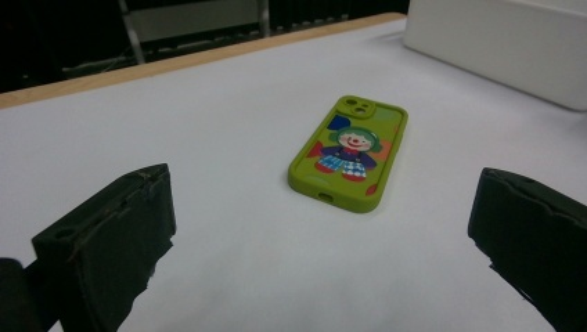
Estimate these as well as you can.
(1) Check which of pixel (564,21) and pixel (188,154) is farther from the camera.
Solution: Pixel (564,21), by depth.
(2) Q: distance between pixel (100,199) and pixel (188,154)?
Solution: Somewhere around 21.0 cm.
(3) If I drew a straight line from pixel (429,159) to pixel (424,260), how long would it be?
Solution: Estimated: 11.0 cm.
(4) Camera-to-case at pixel (350,154) range?
Solution: Around 25.9 cm.
(5) Please compare pixel (429,159) and pixel (100,199) and say which is nearer to the camera.
Solution: The nearer one is pixel (100,199).
(6) From the camera's viewpoint, is pixel (555,157) closer in than pixel (324,87)? Return a boolean.
Solution: True
(7) Give me the direct distance from pixel (324,87) to the case at pixel (350,154).
Solution: The distance is about 14.5 cm.
